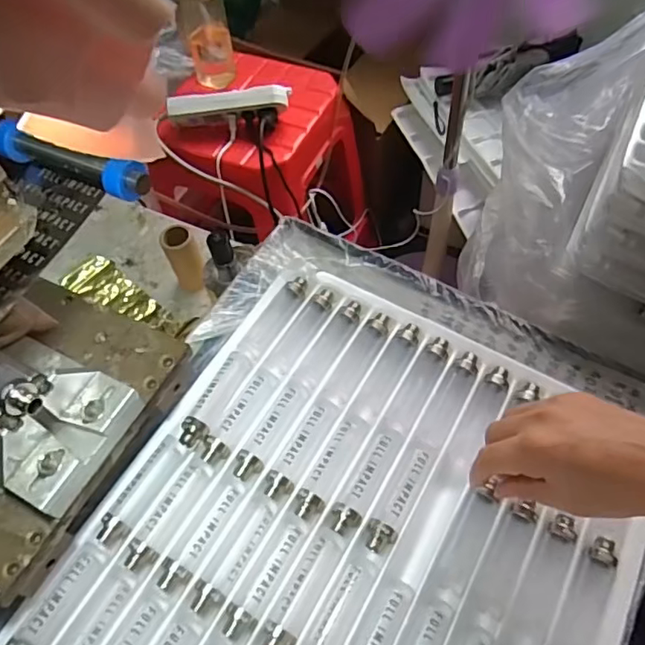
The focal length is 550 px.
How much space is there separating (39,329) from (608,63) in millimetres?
643

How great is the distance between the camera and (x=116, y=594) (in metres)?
0.36

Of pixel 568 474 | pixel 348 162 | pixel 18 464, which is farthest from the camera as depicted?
pixel 348 162

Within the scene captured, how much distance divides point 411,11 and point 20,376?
59.1 centimetres

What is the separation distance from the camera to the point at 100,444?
0.36 metres

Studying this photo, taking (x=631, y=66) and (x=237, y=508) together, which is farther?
(x=631, y=66)

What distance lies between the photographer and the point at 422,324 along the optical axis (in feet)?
1.54

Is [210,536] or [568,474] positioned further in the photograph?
[210,536]

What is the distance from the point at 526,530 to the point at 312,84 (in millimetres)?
860

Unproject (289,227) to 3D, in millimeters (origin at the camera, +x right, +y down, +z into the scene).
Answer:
(-33, -93, 534)

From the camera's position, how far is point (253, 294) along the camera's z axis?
49.7 cm

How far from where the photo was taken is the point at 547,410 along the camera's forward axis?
0.31m

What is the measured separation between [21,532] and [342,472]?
21.3cm

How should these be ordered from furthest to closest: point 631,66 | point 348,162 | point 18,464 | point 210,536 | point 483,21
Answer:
point 348,162, point 483,21, point 631,66, point 210,536, point 18,464

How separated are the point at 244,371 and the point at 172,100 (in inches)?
25.11

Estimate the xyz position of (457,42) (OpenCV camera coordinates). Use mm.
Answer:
(175, -363, 710)

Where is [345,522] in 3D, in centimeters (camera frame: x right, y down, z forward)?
(1.6, 14.0, 38.3)

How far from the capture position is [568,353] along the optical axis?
0.46m

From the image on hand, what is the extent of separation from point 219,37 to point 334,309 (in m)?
0.70

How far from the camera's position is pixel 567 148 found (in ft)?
1.85

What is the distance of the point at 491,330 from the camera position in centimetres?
47.9

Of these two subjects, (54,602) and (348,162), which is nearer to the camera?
(54,602)

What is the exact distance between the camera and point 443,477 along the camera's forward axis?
40.8 cm
